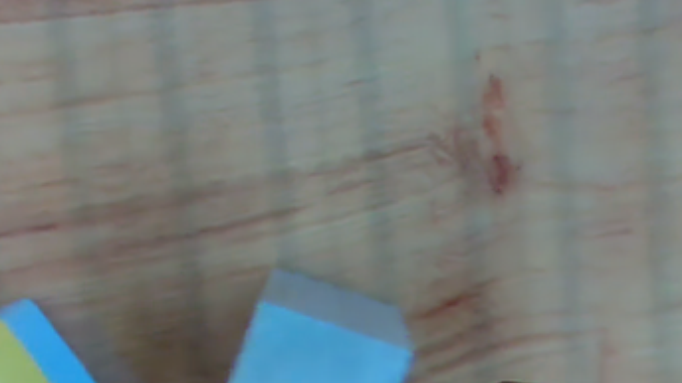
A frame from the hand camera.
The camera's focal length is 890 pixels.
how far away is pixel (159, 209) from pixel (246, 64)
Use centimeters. 6.9 cm.
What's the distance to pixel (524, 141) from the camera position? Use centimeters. 37.1 cm.
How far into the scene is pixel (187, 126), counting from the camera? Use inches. 14.5 in.
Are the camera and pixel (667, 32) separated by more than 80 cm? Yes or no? No.
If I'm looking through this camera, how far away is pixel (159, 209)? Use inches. 14.6 in.
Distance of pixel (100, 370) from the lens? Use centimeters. 37.9 cm.
